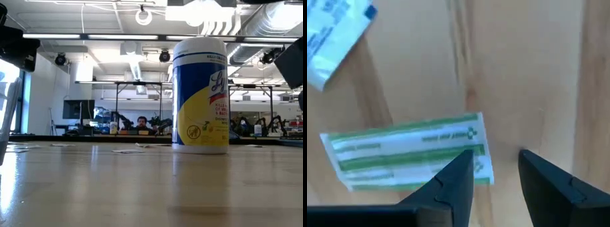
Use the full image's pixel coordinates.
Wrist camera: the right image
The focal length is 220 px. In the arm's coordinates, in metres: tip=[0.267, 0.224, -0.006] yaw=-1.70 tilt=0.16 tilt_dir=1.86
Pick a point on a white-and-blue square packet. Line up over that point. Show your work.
White-and-blue square packet: at (315, 33)
Spot straight below the gripper: (499, 151)
Error right in the picture ≈ -0.084 m
Error up in the picture ≈ 0.058 m
Picture right, in the arm's axes = (cos(yaw), sin(yaw)) = (cos(-1.70), sin(-1.70)) = (-0.129, -0.992)
Picture up, in the arm's axes = (-sin(yaw), cos(yaw)) = (0.992, -0.129)
Move = error right × picture right + error up × picture up = -0.084 × (-0.129, -0.992) + 0.058 × (0.992, -0.129) = (0.068, 0.076) m
New position = tip + move = (0.267, 0.224) + (0.068, 0.076) = (0.335, 0.300) m
Length of the move = √(0.068² + 0.076²) = 0.102 m
Lined up before the move (within 0.02 m)? 0.102 ≥ 0.02, so no
